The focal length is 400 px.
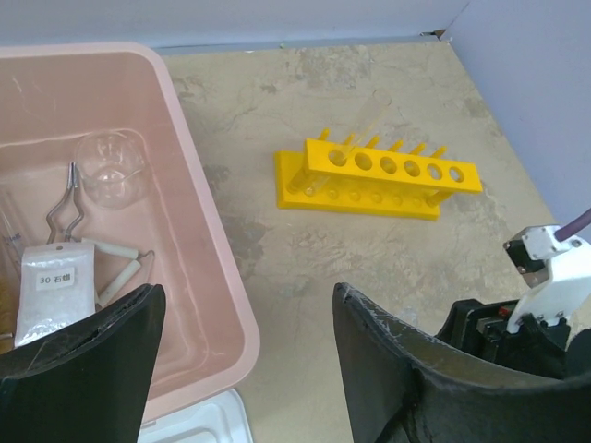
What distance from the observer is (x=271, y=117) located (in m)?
0.536

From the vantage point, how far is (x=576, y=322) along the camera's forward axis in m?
0.591

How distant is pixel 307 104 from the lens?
56.9 cm

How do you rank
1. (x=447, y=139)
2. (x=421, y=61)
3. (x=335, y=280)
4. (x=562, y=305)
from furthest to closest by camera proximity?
(x=421, y=61)
(x=447, y=139)
(x=335, y=280)
(x=562, y=305)

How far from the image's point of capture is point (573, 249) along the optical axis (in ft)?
0.933

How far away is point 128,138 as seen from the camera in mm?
406

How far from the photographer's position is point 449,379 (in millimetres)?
62

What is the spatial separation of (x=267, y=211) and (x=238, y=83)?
0.631 ft

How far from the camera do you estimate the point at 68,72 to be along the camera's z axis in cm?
31.7

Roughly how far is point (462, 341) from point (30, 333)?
0.332 meters

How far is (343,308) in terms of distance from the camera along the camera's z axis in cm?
12.9

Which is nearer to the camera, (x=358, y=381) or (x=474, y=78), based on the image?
(x=358, y=381)

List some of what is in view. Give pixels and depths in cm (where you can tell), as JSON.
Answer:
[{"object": "yellow rack", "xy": [379, 175], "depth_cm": 44.0}, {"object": "pink tub", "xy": [205, 212], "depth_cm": 29.0}, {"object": "round glass dish", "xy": [109, 166]}, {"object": "white packet", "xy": [55, 286], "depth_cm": 31.6}]

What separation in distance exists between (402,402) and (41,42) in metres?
0.553

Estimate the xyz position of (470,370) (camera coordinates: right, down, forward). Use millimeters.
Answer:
(30, 26, 71)

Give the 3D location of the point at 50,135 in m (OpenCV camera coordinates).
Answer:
(-0.239, -0.084, 0.369)

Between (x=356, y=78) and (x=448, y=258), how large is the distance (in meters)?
0.304

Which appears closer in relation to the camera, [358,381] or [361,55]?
[358,381]
